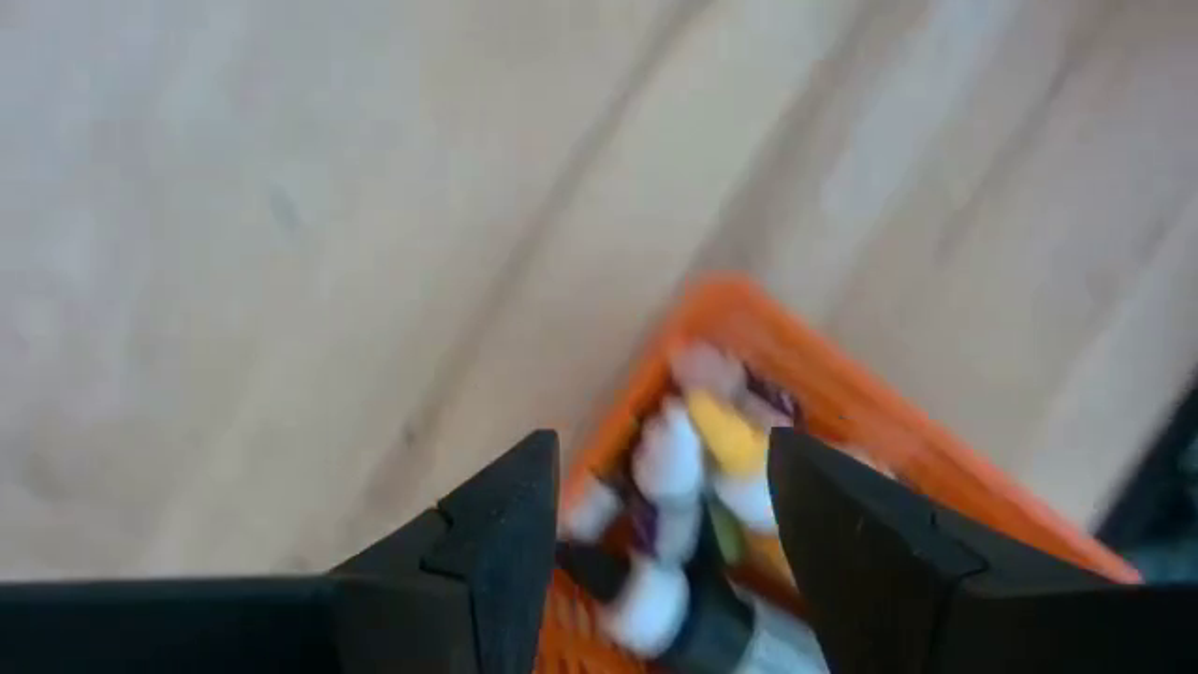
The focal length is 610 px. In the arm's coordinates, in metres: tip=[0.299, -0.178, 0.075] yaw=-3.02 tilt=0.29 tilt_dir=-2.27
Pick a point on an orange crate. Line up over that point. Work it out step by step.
Orange crate: pixel (863, 418)
Going straight down, the gripper lands at: (621, 407)
Gap right in the picture ~ 0.065 m
Gap up in the picture ~ -0.008 m
Picture right, in the arm's axes = (cos(yaw), sin(yaw)) = (cos(-3.02), sin(-3.02)) = (-0.993, -0.121)
Picture up, in the arm's axes = (-sin(yaw), cos(yaw)) = (0.121, -0.993)
Move = gap right * picture right + gap up * picture up = 0.065 * (-0.993, -0.121) + (-0.008) * (0.121, -0.993) = (-0.066, 0.000) m
Goal = tip + move = (0.299, -0.178) + (-0.066, 0.000) = (0.233, -0.178) m
Distance to move = sqrt((-0.066)**2 + 0.000**2) = 0.066 m
Lined up before moving (within 0.02 m)? 0.066 >= 0.02, so no
